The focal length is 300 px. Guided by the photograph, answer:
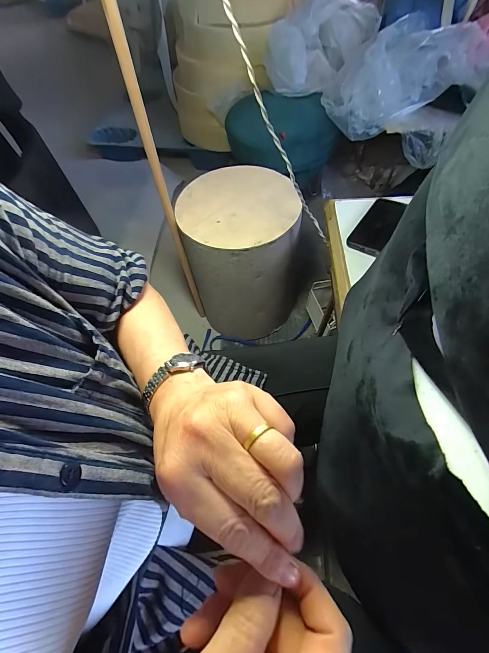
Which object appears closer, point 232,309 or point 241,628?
point 241,628

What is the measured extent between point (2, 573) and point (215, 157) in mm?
1538

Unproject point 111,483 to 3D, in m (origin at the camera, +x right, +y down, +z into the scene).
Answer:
(-0.078, 0.092, 0.179)

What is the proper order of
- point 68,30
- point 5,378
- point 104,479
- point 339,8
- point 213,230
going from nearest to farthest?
point 5,378 → point 104,479 → point 213,230 → point 339,8 → point 68,30

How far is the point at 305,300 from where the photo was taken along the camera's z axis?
1.084 metres

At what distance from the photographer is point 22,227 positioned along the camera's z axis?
0.610 ft

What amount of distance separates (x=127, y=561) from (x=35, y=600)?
11.6 cm

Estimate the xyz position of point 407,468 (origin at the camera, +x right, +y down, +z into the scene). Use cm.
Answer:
(9.9, 8.5, 18.6)

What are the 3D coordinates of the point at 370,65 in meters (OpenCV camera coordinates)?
(0.335, -0.695, 0.797)

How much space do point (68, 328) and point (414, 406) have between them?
0.243 metres

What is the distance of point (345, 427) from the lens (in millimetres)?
307

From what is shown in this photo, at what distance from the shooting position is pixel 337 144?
3.242ft

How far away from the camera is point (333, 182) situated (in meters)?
1.390

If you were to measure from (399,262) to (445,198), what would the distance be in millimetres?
135

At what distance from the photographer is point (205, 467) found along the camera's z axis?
14.7 cm

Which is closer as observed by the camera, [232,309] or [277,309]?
[232,309]

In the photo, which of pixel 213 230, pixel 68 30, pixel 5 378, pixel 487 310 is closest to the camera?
pixel 487 310

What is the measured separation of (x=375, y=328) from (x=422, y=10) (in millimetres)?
949

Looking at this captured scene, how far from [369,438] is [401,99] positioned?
100.2cm

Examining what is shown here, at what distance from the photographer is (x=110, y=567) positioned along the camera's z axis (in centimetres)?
25.7

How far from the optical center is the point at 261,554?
146 millimetres

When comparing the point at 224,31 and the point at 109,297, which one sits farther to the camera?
the point at 224,31

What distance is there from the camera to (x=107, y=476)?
17.7 cm
